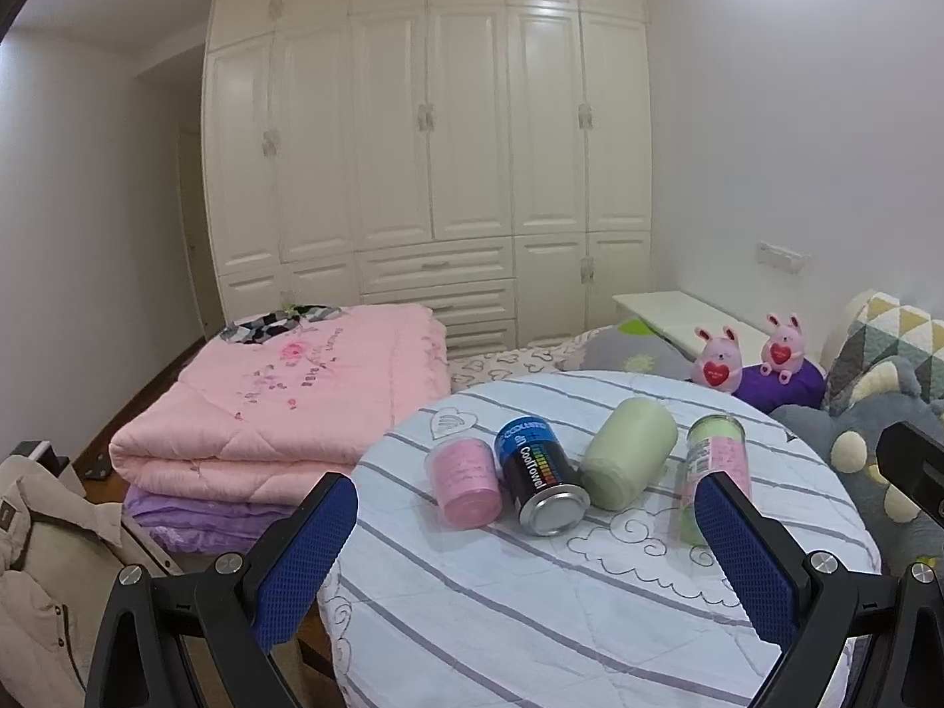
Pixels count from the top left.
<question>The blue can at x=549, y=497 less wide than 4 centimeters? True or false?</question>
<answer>False.</answer>
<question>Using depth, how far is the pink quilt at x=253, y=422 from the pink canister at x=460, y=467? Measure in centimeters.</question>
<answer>71 centimeters.</answer>
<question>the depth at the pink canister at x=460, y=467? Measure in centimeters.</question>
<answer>36 centimeters.</answer>
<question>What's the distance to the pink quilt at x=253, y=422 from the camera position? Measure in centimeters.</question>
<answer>79 centimeters.</answer>
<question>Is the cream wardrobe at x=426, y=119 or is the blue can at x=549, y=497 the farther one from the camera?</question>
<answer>The cream wardrobe.</answer>
